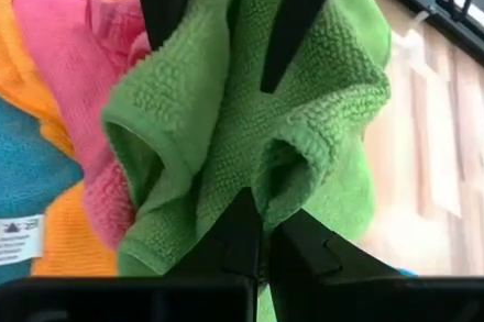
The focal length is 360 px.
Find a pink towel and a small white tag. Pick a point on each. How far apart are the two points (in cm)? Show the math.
Pink towel: pixel (85, 39), depth ≈ 17.9 cm
Small white tag: pixel (2, 241), depth ≈ 15.1 cm
Gap in the image plane ≈ 9.7 cm
Depth gap = 17.9 - 15.1 = 2.8 cm
Total distance = √(gap in the image plane² + depth gap²) = √(9.7² + 2.8²) = 10.1 cm
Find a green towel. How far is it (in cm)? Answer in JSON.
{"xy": [161, 110], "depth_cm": 8.6}
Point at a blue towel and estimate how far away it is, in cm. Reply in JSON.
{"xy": [4, 171], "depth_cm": 17.0}
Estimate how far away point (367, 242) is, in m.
0.282
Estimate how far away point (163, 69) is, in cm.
8.7
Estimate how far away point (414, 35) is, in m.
0.482
